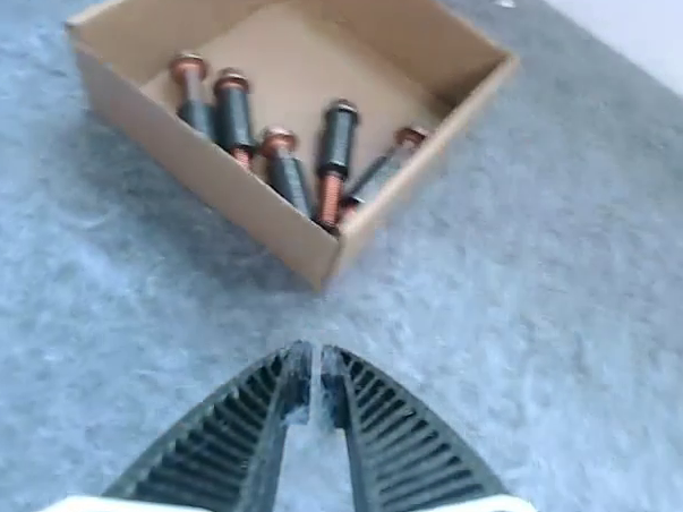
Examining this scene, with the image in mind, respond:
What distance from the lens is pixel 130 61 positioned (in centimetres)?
24.7

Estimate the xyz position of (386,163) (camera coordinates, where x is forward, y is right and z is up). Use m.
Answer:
(0.256, 0.023, 0.046)

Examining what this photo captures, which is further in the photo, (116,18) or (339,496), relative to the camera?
(116,18)

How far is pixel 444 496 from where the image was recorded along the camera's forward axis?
7.9cm

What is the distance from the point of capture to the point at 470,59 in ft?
0.90

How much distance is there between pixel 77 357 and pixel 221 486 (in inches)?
5.69

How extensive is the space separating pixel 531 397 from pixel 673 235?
0.482ft

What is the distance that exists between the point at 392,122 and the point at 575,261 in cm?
12.5

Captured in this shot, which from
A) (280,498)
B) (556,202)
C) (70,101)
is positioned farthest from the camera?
(556,202)

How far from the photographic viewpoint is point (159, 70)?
10.51 inches

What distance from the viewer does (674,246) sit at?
11.47 inches

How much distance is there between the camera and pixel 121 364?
203 mm

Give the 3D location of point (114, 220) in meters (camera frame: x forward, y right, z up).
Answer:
(0.229, -0.100, 0.016)

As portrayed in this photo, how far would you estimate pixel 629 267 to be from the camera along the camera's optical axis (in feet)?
0.91

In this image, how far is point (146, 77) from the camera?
0.860 feet

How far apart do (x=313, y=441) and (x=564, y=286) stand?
0.15 m

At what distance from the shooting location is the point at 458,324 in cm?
24.0

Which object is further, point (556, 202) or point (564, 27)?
point (564, 27)

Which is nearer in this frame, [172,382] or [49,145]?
[172,382]

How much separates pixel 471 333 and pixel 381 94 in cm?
14.6

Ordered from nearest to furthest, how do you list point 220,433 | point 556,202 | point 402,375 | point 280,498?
point 220,433, point 280,498, point 402,375, point 556,202

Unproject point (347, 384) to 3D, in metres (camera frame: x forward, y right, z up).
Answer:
(0.110, 0.001, -0.028)

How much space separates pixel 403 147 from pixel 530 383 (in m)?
0.13
